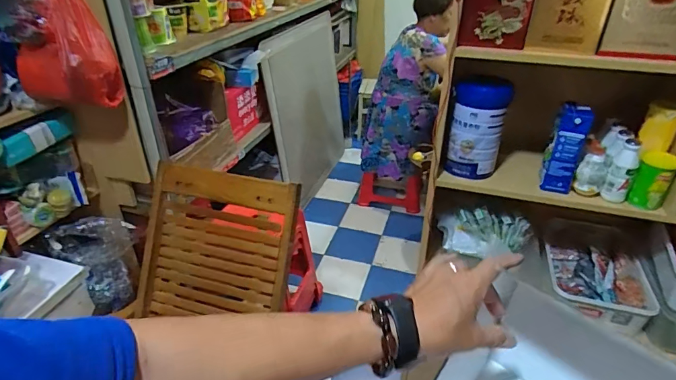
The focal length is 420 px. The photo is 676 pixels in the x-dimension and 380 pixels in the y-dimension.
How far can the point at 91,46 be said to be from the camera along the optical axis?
39.40 inches

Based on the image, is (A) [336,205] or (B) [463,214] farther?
(A) [336,205]

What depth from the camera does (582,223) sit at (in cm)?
122.9

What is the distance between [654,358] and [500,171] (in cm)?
75.0

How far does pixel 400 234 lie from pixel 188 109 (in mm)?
1311

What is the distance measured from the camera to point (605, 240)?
4.043 ft

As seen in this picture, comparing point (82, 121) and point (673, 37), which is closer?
point (673, 37)

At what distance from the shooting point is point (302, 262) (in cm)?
162.8

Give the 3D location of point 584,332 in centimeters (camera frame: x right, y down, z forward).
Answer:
(24.9, 14.4, 42.4)

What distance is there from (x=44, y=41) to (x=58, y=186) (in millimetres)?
422

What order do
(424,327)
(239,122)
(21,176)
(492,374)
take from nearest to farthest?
(424,327)
(492,374)
(21,176)
(239,122)

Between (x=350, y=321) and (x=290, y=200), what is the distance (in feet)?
2.380

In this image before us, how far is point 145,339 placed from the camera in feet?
1.023

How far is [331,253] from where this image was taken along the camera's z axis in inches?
83.64

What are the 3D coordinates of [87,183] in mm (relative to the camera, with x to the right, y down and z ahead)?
(-820, -20, 1359)

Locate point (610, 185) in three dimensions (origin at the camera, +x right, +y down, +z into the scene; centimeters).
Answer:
(60.4, -1.0, 92.8)

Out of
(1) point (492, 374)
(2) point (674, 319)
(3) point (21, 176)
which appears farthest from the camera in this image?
(3) point (21, 176)

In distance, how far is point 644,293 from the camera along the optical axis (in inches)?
39.07

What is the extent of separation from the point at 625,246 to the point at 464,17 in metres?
0.851

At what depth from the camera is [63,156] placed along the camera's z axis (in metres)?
1.258

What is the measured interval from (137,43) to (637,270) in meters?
1.419

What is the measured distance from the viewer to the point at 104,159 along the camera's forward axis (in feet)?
4.281

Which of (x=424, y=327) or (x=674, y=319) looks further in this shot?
(x=674, y=319)
